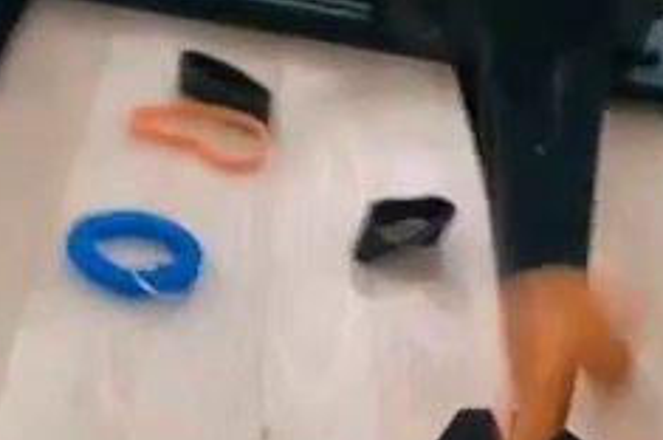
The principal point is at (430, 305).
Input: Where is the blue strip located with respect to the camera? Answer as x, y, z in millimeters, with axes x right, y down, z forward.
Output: -118, -6, 375
